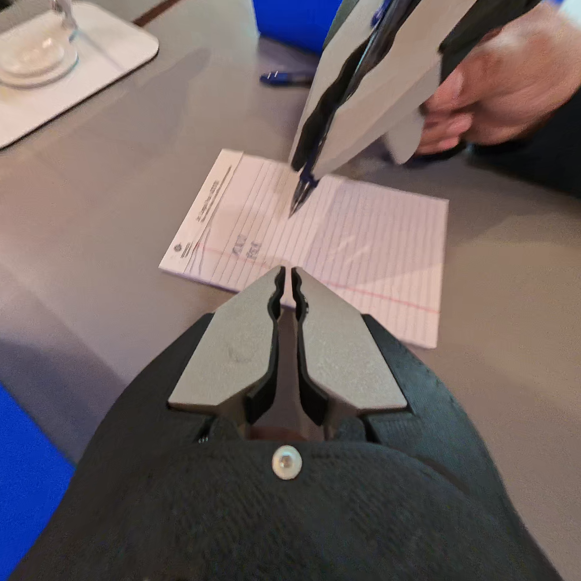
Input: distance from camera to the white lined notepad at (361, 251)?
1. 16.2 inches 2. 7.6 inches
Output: 2
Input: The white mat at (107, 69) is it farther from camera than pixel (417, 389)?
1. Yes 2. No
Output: 1
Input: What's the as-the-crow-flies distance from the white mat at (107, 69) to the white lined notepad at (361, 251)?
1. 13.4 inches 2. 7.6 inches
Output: 1
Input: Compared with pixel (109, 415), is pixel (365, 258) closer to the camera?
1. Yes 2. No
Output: 2
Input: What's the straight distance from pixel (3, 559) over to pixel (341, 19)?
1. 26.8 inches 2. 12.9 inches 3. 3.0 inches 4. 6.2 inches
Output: 2
